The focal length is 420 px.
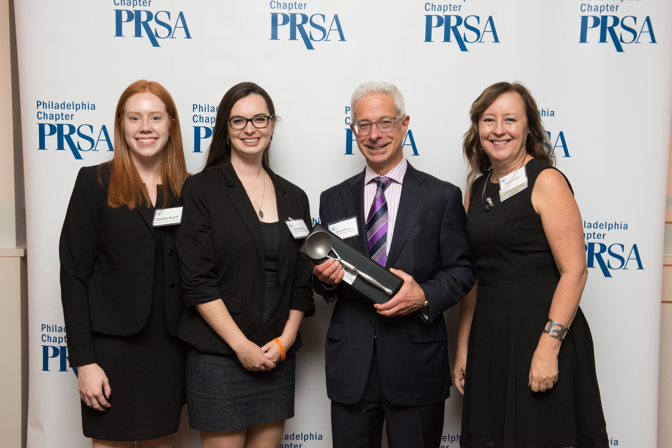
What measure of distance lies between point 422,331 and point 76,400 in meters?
1.89

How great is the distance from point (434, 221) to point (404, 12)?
1.24m

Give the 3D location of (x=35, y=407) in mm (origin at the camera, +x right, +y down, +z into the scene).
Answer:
(-1581, 966, 2217)

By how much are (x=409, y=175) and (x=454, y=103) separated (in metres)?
0.79

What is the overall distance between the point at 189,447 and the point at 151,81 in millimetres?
1894

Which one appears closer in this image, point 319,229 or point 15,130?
point 319,229

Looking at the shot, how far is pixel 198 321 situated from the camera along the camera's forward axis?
5.24ft

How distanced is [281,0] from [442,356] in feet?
6.24

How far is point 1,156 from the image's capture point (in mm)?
2354

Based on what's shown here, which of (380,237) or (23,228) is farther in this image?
(23,228)

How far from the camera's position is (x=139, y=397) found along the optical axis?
5.29ft

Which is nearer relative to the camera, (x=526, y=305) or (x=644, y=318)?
(x=526, y=305)

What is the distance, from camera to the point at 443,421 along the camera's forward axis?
195cm

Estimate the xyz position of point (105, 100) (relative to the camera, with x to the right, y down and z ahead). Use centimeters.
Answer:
(-120, -65, 221)

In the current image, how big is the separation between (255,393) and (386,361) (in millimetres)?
522

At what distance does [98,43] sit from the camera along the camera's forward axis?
2178 mm

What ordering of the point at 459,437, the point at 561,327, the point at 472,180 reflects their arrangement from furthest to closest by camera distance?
1. the point at 459,437
2. the point at 472,180
3. the point at 561,327

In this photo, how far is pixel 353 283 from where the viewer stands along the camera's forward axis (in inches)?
59.7

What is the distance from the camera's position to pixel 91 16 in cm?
217

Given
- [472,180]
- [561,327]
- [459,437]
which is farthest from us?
[459,437]

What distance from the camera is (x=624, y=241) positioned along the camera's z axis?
7.43 ft

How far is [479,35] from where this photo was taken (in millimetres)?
2236

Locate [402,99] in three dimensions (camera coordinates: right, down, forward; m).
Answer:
(0.27, -0.51, 1.73)
